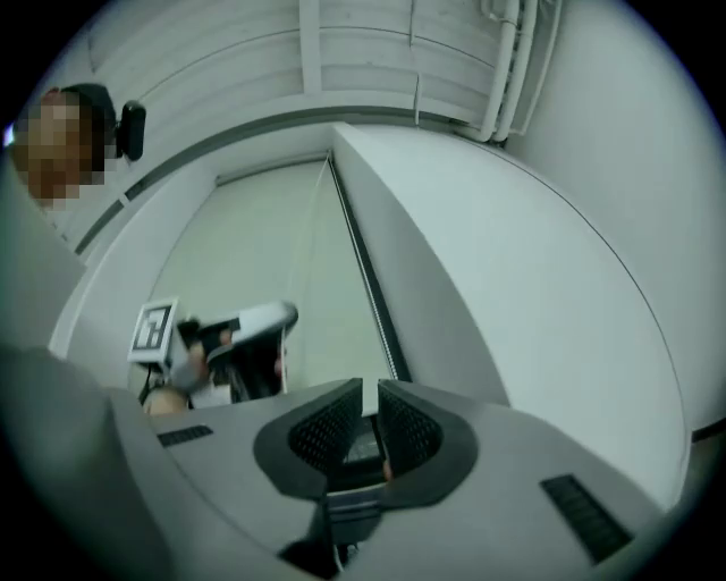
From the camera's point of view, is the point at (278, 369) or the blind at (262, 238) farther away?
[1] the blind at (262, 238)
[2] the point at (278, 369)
1
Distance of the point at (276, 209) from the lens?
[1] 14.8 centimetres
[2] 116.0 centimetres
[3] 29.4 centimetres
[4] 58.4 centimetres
4
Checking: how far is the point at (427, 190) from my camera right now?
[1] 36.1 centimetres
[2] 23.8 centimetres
2
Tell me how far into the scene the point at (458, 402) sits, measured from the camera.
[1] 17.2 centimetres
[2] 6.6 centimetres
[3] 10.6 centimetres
2
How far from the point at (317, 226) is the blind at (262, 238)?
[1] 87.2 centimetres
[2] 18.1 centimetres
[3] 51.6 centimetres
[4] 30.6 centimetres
2
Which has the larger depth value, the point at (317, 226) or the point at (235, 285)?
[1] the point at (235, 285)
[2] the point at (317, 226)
2
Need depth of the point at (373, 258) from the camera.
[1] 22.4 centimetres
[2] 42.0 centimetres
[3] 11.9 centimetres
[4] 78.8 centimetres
2
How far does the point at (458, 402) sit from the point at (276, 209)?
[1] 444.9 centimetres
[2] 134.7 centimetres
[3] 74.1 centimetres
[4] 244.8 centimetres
3
